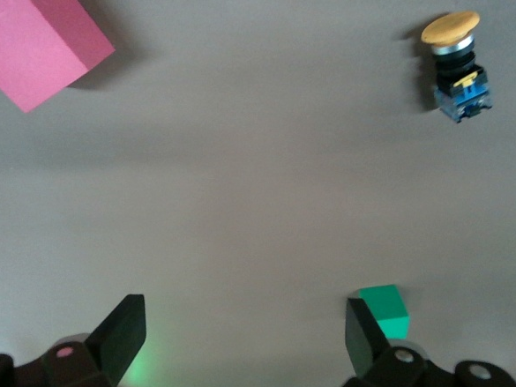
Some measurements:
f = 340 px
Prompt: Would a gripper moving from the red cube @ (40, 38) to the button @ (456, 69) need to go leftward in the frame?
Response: No.

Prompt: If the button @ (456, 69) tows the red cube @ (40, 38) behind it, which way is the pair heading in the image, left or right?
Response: Right.

